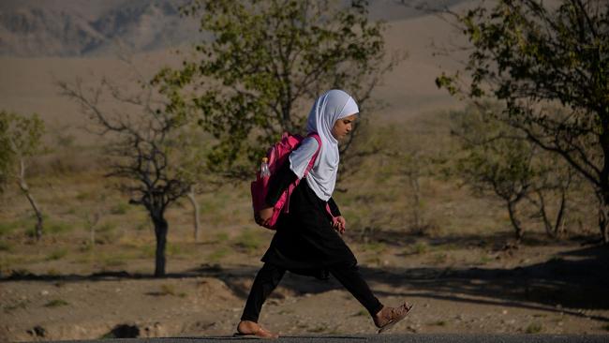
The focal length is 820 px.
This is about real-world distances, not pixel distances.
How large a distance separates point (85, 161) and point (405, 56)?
112 ft

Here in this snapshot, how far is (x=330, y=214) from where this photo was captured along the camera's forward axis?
5902mm

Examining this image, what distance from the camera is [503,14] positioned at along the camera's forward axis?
1197cm

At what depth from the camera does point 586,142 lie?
1512cm

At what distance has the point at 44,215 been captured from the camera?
1293 inches

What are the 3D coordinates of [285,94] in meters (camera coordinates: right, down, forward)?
(-0.37, -1.51, 15.99)

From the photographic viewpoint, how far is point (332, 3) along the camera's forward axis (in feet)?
54.0

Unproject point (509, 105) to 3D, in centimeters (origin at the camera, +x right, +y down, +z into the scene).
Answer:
(299, -97, 1198)

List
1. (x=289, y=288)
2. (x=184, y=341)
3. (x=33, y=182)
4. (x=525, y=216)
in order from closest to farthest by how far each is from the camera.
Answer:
(x=184, y=341) → (x=289, y=288) → (x=525, y=216) → (x=33, y=182)

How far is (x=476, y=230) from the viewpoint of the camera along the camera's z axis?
27141 mm

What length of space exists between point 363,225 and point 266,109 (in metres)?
11.0

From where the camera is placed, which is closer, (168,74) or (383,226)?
(168,74)

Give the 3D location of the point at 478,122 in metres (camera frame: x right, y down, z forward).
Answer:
(6.50, -1.84, 30.64)

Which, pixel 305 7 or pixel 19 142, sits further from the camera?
pixel 19 142

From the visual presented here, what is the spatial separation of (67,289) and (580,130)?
899cm

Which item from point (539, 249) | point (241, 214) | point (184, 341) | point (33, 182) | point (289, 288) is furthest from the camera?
point (33, 182)

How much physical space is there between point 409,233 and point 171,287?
14.3 metres

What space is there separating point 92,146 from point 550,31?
45730mm

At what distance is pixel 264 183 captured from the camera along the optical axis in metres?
5.57

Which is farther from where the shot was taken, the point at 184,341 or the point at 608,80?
the point at 608,80

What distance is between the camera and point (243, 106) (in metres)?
15.4

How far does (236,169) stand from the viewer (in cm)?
1711

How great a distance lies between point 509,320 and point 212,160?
6811mm
